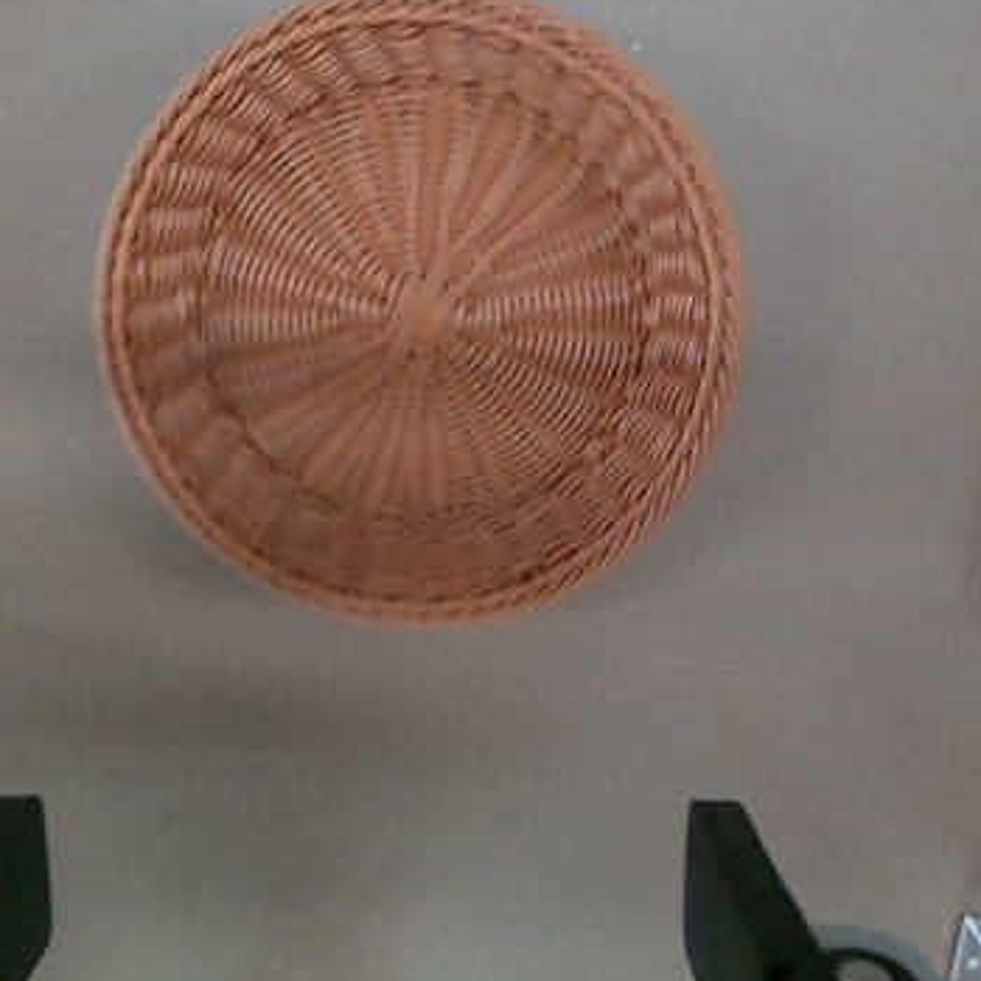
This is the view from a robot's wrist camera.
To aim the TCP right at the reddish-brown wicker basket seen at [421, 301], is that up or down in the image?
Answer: up
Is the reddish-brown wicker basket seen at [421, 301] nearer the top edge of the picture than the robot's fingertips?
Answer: yes
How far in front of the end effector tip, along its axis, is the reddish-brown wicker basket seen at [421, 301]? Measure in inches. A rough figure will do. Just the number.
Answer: 15
